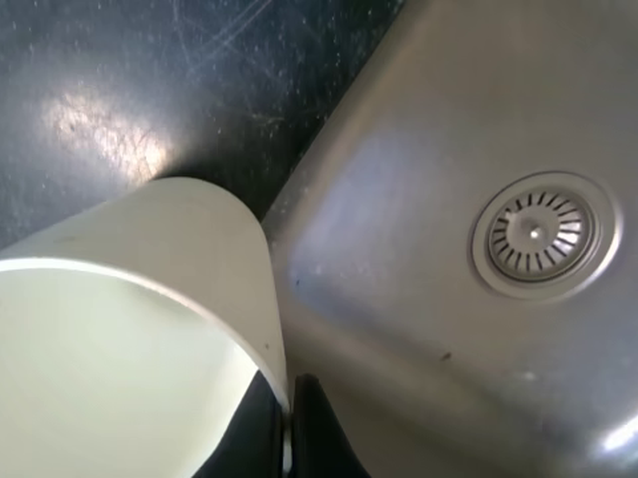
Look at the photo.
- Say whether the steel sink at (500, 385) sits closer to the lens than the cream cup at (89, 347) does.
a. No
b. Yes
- a
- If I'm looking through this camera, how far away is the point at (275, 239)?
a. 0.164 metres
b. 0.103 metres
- a
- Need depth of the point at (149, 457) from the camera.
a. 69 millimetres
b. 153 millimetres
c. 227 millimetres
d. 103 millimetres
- d
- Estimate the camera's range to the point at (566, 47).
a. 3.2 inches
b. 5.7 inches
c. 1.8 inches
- b
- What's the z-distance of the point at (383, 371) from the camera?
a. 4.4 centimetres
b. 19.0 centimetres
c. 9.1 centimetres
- b
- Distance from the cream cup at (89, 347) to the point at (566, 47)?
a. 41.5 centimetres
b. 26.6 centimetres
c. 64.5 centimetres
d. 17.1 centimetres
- d
